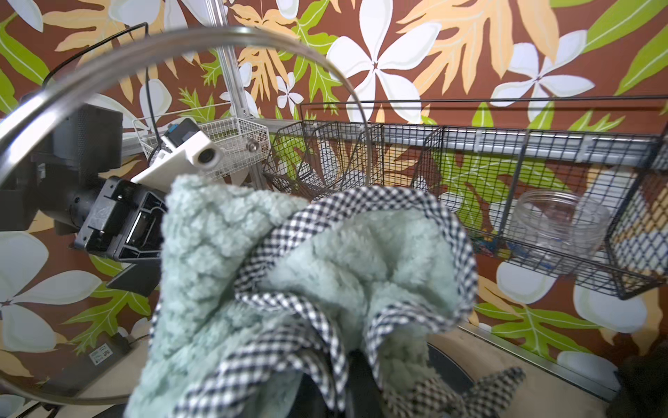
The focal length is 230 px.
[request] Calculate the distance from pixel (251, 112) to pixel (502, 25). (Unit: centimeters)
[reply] 64.9 centimetres
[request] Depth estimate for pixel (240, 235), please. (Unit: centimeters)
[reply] 6.8 centimetres
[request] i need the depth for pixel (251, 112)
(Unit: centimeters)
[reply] 74.1 centimetres
